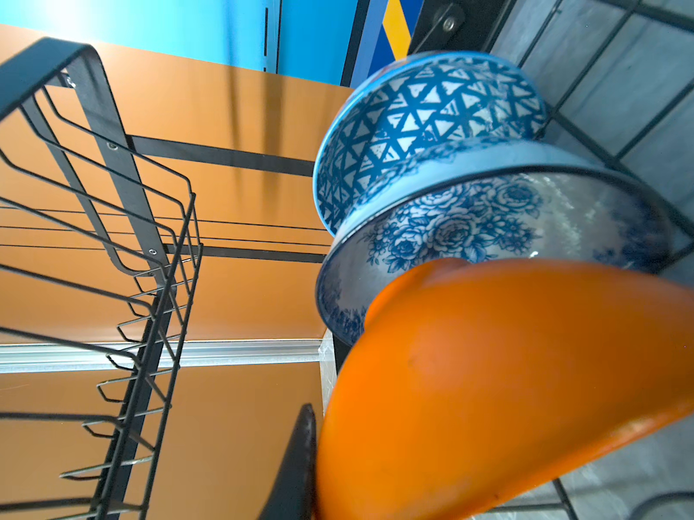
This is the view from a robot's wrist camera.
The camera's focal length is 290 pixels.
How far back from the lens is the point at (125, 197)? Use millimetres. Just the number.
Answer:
197
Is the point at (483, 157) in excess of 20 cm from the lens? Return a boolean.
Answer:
False
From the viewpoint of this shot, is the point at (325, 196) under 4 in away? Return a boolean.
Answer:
False
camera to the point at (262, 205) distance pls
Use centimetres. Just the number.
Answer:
39.9
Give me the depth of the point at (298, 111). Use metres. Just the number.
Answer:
0.307
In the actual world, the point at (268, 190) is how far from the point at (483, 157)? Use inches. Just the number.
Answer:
13.3
